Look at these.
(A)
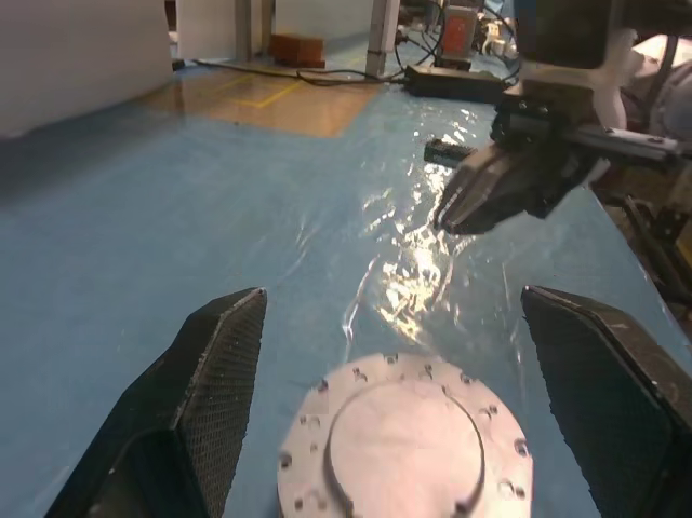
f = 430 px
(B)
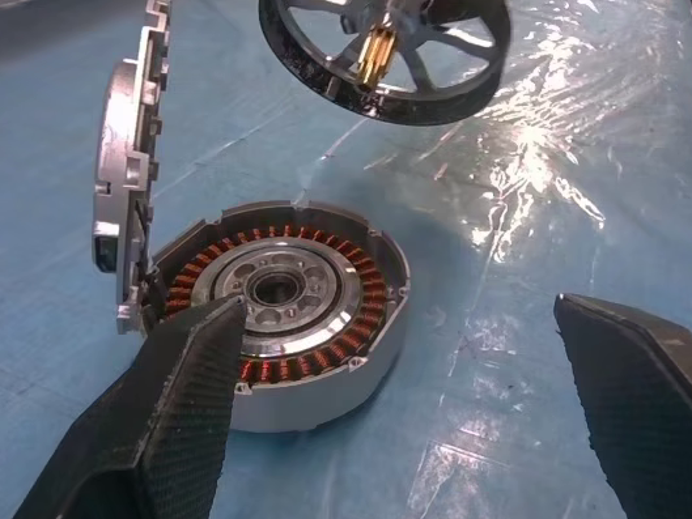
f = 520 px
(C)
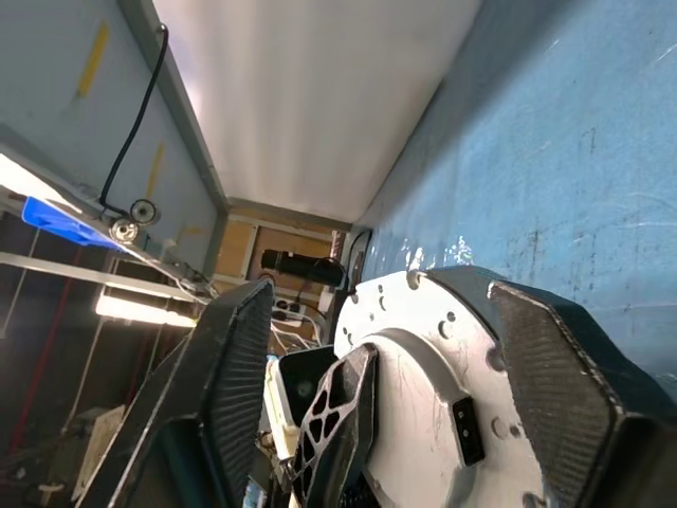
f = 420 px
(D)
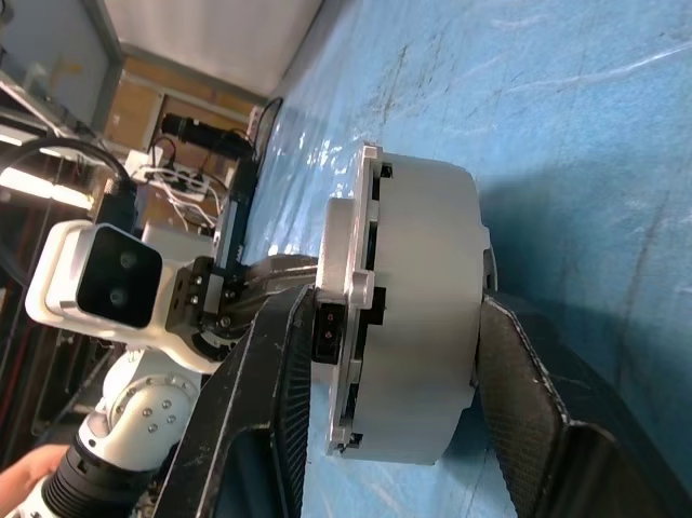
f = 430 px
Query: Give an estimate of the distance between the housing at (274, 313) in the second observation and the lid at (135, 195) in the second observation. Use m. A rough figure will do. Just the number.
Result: 0.07
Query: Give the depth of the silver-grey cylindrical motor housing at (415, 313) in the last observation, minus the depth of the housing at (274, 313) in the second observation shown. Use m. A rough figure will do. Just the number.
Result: -0.07
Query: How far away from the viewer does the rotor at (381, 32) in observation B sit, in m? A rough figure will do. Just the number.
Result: 0.18
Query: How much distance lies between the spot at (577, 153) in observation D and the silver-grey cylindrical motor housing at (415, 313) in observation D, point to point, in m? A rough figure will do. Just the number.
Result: 0.07
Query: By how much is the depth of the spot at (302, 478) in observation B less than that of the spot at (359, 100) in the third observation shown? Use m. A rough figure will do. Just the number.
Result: 0.54
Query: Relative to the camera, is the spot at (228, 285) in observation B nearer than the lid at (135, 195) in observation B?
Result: no
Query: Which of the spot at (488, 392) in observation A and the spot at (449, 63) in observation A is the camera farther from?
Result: spot at (449, 63) in observation A
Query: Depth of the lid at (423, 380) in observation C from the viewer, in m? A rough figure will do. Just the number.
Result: 0.10
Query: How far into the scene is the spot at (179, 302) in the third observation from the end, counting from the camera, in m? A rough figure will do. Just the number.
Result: 0.17
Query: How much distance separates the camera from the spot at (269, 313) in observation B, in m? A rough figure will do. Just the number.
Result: 0.17
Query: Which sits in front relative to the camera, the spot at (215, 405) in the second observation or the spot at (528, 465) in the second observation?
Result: spot at (215, 405) in the second observation
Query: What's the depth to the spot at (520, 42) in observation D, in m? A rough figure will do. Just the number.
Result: 0.16
